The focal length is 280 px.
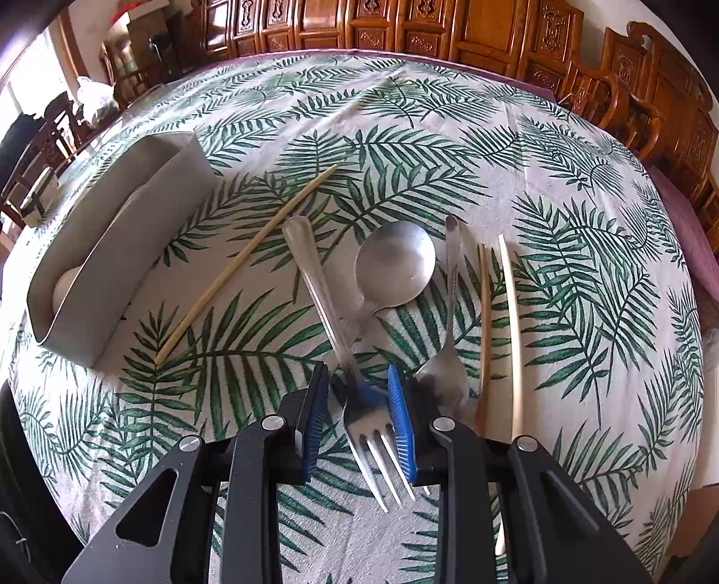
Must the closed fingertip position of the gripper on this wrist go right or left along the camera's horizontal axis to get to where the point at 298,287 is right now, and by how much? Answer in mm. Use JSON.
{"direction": "left", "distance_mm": 36}

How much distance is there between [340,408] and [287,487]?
1.97 inches

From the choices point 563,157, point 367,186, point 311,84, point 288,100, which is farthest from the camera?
point 311,84

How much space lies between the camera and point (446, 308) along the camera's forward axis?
0.150 metres

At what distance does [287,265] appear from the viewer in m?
0.165

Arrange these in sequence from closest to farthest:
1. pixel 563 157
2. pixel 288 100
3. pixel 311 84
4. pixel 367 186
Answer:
pixel 367 186 < pixel 563 157 < pixel 288 100 < pixel 311 84

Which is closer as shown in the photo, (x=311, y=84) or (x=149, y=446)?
(x=149, y=446)

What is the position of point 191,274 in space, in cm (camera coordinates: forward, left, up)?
(16.7, 11.6, 2.0)

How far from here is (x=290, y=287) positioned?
0.520 feet

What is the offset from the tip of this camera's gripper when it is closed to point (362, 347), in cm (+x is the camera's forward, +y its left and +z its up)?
(1.2, -0.1, 1.4)

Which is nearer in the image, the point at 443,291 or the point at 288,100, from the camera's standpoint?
the point at 443,291

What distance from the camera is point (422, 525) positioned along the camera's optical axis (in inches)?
3.92

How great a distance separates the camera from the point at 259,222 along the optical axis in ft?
0.601

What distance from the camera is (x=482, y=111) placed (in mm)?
264

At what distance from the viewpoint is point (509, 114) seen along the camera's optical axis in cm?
26.7

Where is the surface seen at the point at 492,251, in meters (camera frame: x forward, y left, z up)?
(0.166, -0.089, 0.034)

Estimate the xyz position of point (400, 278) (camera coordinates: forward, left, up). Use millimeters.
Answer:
(151, -23, 14)

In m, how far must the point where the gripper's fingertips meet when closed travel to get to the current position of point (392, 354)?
0.022

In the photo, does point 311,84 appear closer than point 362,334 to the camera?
No

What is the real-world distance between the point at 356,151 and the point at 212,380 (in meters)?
0.209

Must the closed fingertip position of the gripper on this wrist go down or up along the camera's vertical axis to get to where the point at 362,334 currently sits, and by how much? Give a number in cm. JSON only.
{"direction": "up", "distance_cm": 2.0}

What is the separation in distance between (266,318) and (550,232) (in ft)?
0.696

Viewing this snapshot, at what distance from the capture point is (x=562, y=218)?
181 millimetres

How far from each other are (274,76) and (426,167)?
38.5cm

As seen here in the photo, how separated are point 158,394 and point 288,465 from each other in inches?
4.76

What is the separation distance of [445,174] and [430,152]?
3.4cm

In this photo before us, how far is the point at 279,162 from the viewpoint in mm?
215
